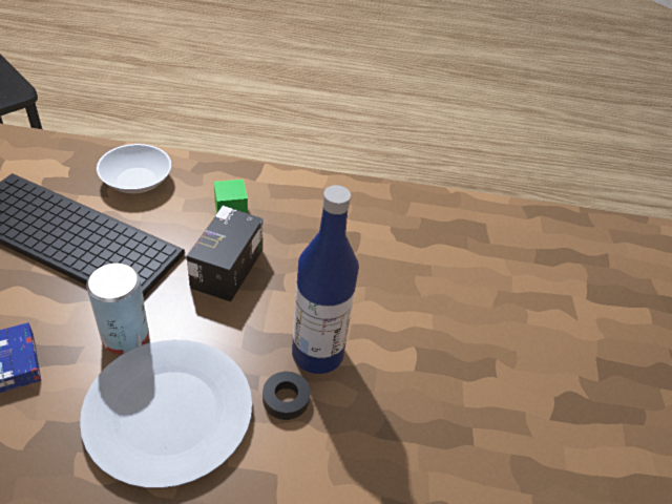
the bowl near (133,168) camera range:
1178 mm
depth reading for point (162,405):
852 mm
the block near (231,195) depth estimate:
1082 mm
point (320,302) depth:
803 mm
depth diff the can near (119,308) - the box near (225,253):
-126 mm
